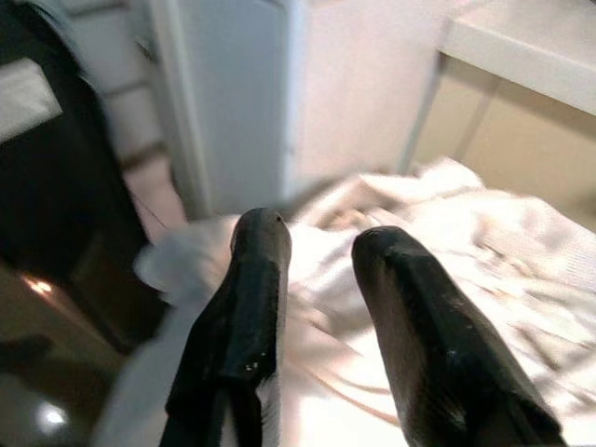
Relative to the camera, the spot at pixel (498, 70) sits at a depth of 361 millimetres.
Measured from the camera, the farther of the spot at pixel (221, 93) and the spot at pixel (576, 376) is the spot at pixel (221, 93).
The direct distance between the spot at pixel (151, 38) and the spot at pixel (523, 108) works out to 349 millimetres.
The range from the camera to the spot at pixel (523, 108) is 363 millimetres.
Looking through the camera, the spot at pixel (74, 112) is about 362 millimetres away.
The distance separating the spot at pixel (498, 70) and the spot at pixel (576, 376) is roughly 277 millimetres.
Along the camera's viewing axis, the spot at pixel (151, 38) is 319 millimetres out.
